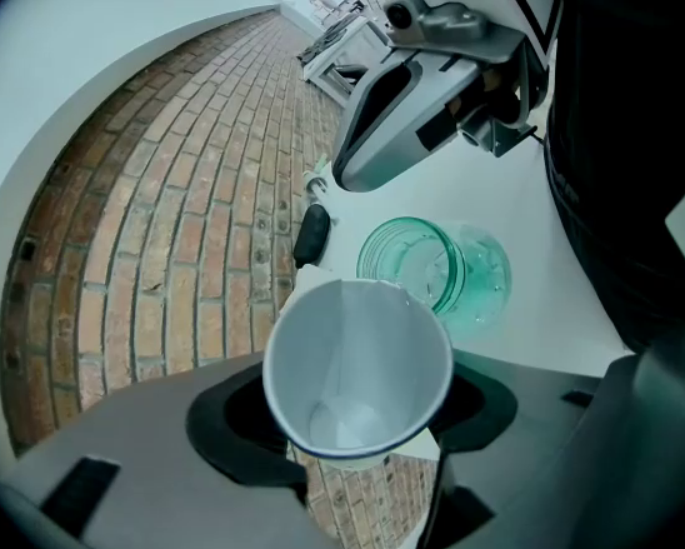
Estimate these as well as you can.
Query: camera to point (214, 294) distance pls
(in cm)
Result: Looks like 36.3 centimetres.
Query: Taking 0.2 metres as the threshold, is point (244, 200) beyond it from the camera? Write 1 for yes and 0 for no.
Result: 1
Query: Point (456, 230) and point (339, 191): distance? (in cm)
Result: They're about 34.3 centimetres apart.
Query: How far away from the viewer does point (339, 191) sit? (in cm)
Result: Its depth is about 51.0 centimetres.
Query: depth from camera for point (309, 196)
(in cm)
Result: Maybe 54.4 centimetres.
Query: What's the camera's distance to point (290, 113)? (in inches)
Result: I'd say 28.7 inches.
